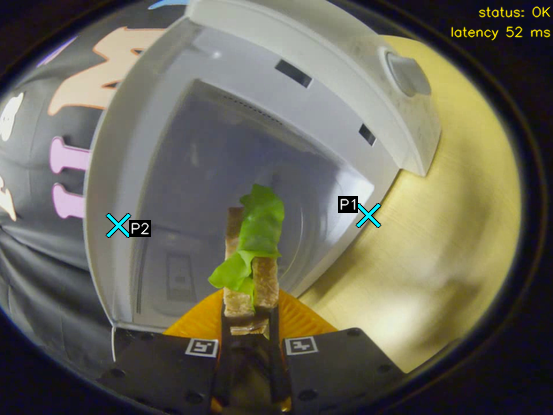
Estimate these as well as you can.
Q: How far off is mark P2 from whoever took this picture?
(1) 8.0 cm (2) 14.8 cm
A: 1
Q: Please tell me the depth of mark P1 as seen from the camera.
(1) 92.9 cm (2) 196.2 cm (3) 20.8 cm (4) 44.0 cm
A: 3
